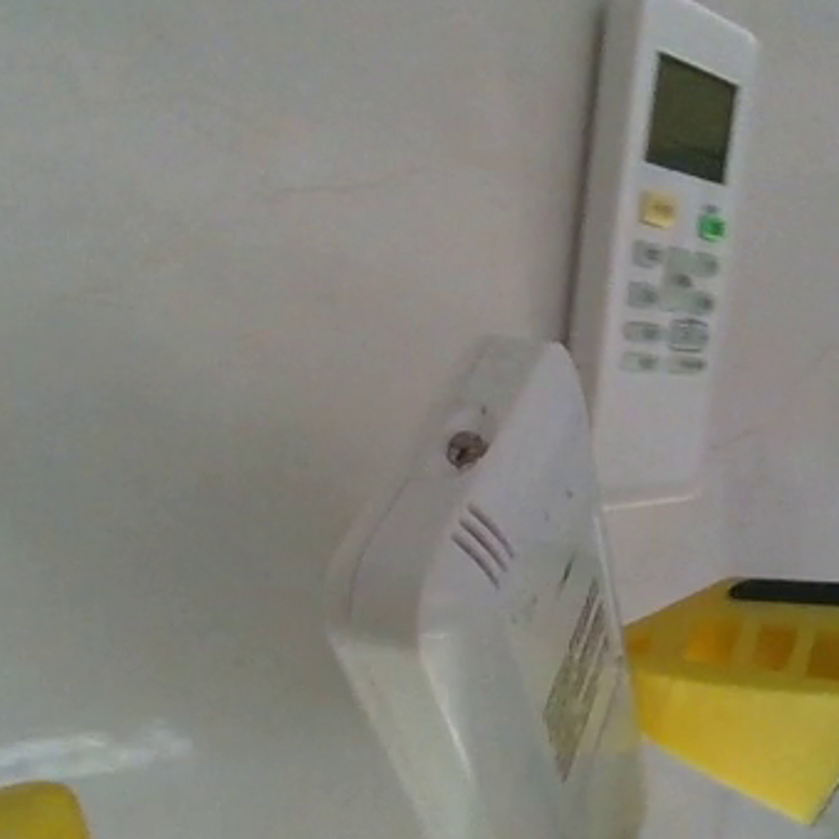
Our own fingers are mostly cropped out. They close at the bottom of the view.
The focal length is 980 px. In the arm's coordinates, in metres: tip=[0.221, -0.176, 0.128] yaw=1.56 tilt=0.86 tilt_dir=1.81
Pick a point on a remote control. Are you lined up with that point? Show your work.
Remote control: at (666, 271)
Where the gripper would land if lowered straight down: (37, 563)
Offset right in the picture ≈ 0.159 m
Offset up in the picture ≈ 0.042 m
Picture right, in the arm's axes = (cos(yaw), sin(yaw)) = (cos(1.56), sin(1.56)) = (0.011, 1.000)
Picture up, in the arm's axes = (-sin(yaw), cos(yaw)) = (-1.000, 0.011)
Move = offset right * picture right + offset up * picture up = 0.159 * (0.011, 1.000) + 0.042 * (-1.000, 0.011) = (-0.040, 0.159) m
New position = tip + move = (0.221, -0.176) + (-0.040, 0.159) = (0.181, -0.017) m
Distance to move = sqrt((-0.040)^2 + 0.159^2) = 0.164 m
Lined up (within 0.02 m)? 0.164 >= 0.02, so no
